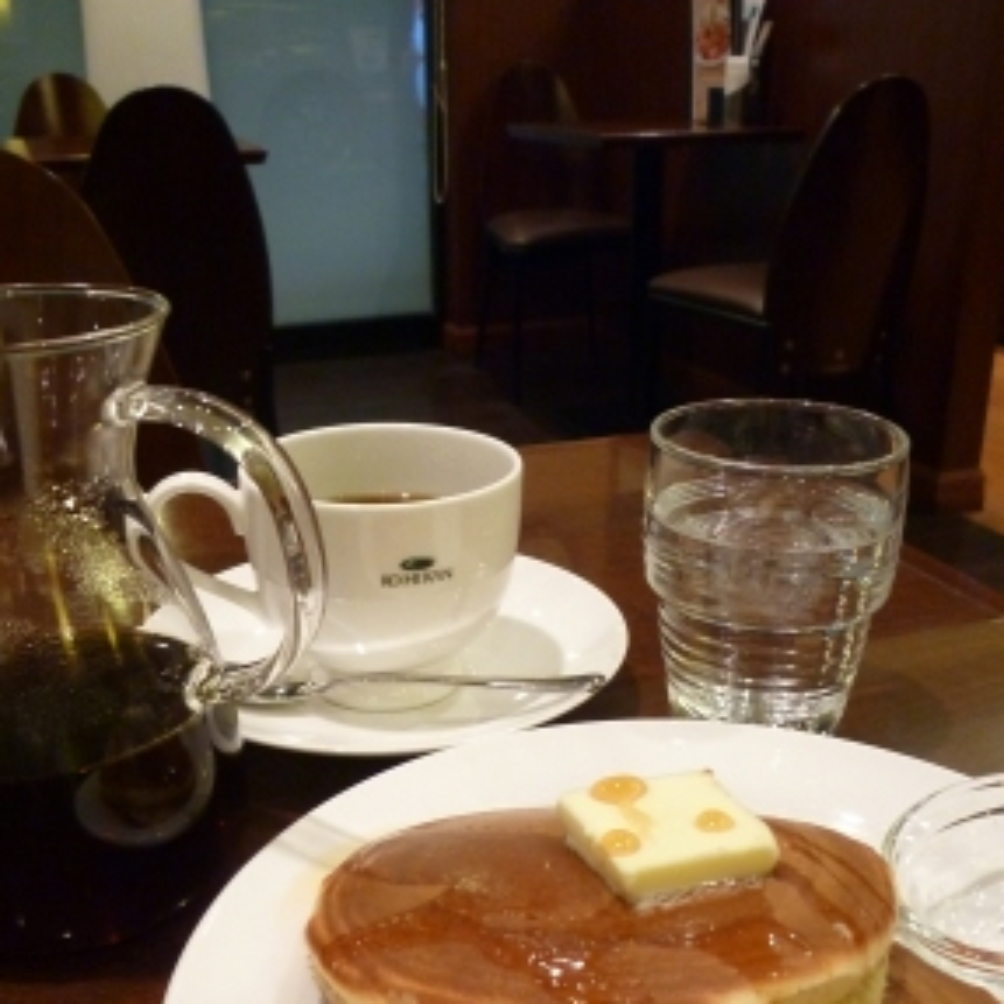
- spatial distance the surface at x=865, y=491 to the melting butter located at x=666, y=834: 181 millimeters.
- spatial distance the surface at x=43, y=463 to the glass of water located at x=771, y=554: 212 millimeters.
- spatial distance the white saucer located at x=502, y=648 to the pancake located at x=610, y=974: 208 millimeters.
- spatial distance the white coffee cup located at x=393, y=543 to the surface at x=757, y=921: 169 millimeters.
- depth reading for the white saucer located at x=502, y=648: 563 millimeters.
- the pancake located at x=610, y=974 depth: 363 millimeters.
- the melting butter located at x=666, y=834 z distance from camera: 386 millimeters.
